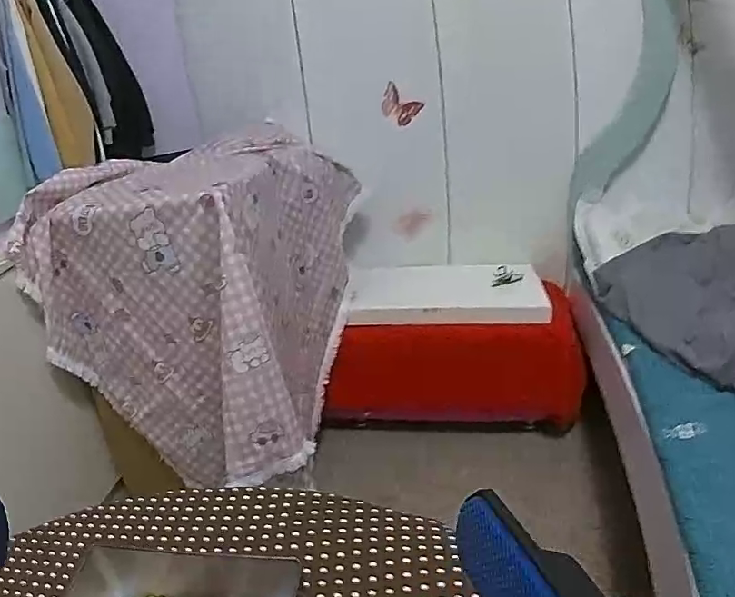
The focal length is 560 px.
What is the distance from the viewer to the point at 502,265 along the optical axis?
1.669 m

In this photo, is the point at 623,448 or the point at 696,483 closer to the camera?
the point at 696,483

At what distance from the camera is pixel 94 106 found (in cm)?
126.8

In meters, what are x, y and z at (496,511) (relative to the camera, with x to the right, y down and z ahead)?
(0.027, 0.040, 0.103)

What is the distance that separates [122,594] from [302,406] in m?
0.949

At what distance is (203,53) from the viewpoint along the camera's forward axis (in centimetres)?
151.3

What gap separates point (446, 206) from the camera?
65.15 inches

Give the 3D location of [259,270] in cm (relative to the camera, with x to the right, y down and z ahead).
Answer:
(-20.1, -5.3, 104.0)

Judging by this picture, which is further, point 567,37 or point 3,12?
point 567,37

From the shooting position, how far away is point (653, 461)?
0.879m

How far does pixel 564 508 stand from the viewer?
1.277 metres

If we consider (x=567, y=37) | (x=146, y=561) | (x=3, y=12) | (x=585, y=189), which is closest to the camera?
(x=146, y=561)

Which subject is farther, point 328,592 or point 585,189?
point 585,189

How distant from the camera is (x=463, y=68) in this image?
1.479 meters

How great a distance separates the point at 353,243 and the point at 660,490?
1.162 metres

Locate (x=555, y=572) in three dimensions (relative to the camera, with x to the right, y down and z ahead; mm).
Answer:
(34, 44, 83)

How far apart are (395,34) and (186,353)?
40.95 inches

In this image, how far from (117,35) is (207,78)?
305 mm

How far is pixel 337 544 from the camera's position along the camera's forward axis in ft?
1.282

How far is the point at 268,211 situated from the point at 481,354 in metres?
0.662

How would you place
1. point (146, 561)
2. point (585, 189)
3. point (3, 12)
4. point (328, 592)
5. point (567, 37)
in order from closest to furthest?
point (146, 561) → point (328, 592) → point (3, 12) → point (567, 37) → point (585, 189)

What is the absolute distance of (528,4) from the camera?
1.377 metres

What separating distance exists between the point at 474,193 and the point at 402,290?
36.5 cm
